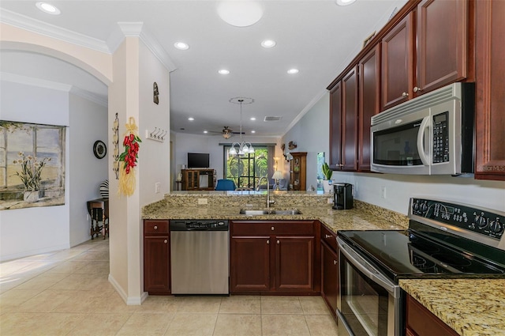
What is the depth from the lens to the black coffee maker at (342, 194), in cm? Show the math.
Edge pixels: (342, 182), (342, 209)
Real span parallel to the image plane ~ 31.1 cm
Span in the image = 209 - 182 = 27 px
Focal length ~ 250 px
Depth = focal length * real span / span in the image = 250 * 31.1 / 27 = 288.0 cm
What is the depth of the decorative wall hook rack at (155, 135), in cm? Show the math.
Edge pixels: (145, 130), (167, 135)
Real span parallel to the image plane ~ 26.5 cm
Span in the image = sqrt((167 - 145)**2 + (135 - 130)**2) = 23 px
Depth = focal length * real span / span in the image = 250 * 26.5 / 23 = 288.0 cm
